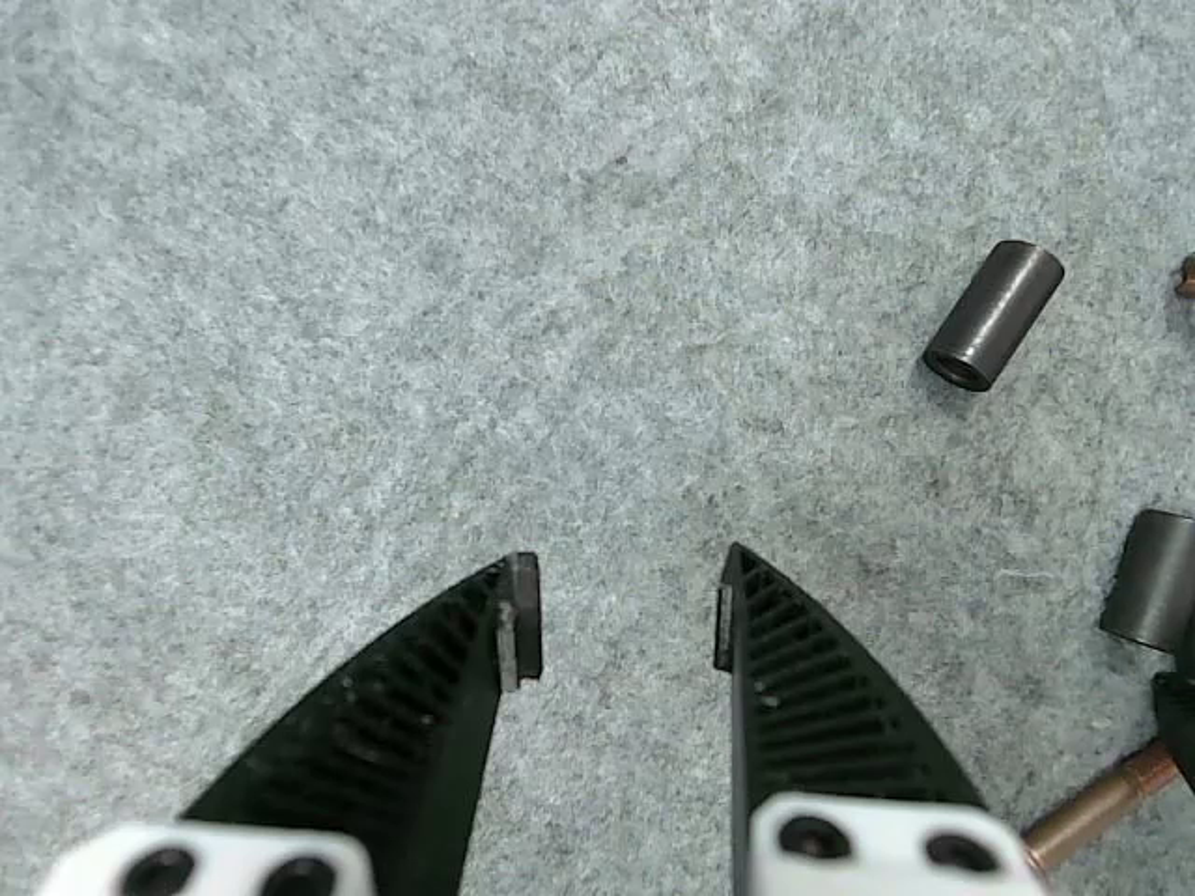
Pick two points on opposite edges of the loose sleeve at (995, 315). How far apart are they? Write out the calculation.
Physical size ≈ 1.6 cm
Edge pixels: (963, 293), (1025, 335)
Apparent size = √((1025 − 963)² + (335 − 293)²) = 75 px
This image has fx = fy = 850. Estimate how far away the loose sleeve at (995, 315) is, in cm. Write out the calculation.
Depth = focal length × physical size / apparent size = 850 × 1.6 / 75 = 18.1 cm
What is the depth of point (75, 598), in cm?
17.8
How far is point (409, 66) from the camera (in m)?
0.18
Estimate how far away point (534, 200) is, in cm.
18.4
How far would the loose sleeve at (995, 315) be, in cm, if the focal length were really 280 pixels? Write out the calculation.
Depth = focal length × physical size / apparent size = 280 × 1.6 / 75 = 6.0 cm
